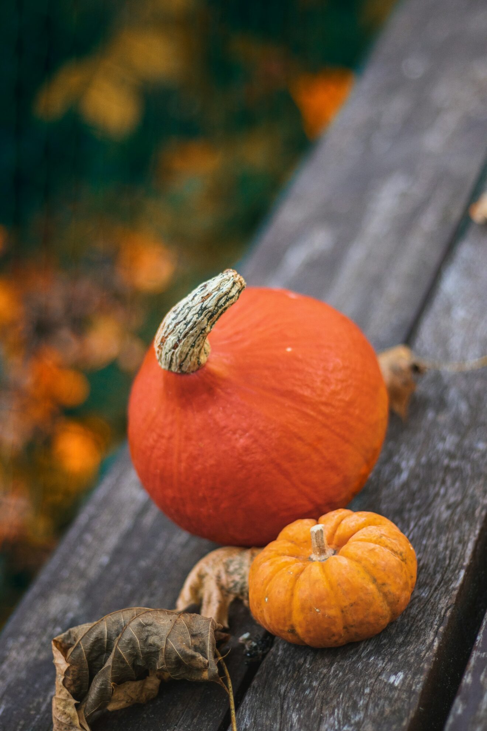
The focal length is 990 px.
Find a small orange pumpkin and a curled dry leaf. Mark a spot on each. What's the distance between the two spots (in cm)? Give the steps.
Small orange pumpkin: pixel (332, 578), depth ≈ 50.8 cm
Curled dry leaf: pixel (218, 582), depth ≈ 58.3 cm
Offset in the image plane ≈ 6.3 cm
Depth offset = 58.3 - 50.8 = 7.5 cm
Total distance = √(offset in the image plane² + depth offset²) = √(6.3² + 7.5²) = 9.8 cm
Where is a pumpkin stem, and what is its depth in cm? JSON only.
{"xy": [195, 323], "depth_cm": 52.6}
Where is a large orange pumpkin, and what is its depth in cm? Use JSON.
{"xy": [255, 412], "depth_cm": 56.4}
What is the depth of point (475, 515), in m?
0.58
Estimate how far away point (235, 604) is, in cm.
59.1
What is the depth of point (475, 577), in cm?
55.9
